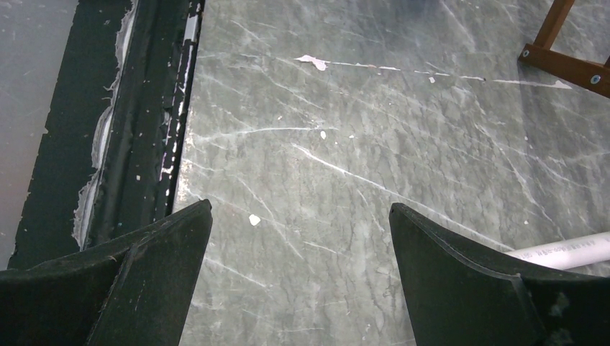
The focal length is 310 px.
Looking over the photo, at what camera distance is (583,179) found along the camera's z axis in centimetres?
33.8

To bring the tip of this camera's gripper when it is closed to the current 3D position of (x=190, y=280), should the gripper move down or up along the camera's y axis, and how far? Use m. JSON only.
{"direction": "down", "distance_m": 0.025}

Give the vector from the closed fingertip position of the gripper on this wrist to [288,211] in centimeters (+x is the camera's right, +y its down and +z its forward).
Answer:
(-1.5, 1.8, 14.1)

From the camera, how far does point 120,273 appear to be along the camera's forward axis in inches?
3.19

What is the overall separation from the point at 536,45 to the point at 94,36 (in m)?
0.473

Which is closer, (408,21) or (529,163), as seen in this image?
(529,163)

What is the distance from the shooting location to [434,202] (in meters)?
0.310

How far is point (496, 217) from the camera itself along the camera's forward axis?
31.4 cm

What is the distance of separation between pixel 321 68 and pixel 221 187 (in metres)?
0.162

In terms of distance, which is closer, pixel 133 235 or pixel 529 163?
pixel 133 235

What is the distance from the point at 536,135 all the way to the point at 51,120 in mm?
491

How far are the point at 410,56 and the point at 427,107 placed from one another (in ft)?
0.210

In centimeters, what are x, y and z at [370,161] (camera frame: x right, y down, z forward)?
(5.9, -1.0, 31.2)

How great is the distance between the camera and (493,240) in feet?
1.008

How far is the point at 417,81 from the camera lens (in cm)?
34.4

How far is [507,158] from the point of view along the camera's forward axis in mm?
333

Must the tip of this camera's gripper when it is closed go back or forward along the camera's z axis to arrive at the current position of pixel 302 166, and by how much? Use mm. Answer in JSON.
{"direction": "forward", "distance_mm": 153}

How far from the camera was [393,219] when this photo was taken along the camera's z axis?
14.2cm

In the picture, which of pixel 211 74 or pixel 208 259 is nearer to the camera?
pixel 208 259

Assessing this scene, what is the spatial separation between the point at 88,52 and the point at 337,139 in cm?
25.8

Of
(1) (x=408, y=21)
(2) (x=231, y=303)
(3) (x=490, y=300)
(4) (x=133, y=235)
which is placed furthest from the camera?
(1) (x=408, y=21)

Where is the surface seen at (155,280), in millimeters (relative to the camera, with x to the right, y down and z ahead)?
(-49, 34, 99)

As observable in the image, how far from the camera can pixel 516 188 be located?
325mm

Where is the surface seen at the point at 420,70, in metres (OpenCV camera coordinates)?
(0.123, -0.113, 0.348)

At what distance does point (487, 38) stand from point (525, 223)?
0.722 feet

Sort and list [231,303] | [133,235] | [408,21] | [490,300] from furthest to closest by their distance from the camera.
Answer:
[408,21] → [231,303] → [133,235] → [490,300]

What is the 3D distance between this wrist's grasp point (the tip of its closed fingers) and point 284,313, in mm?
157
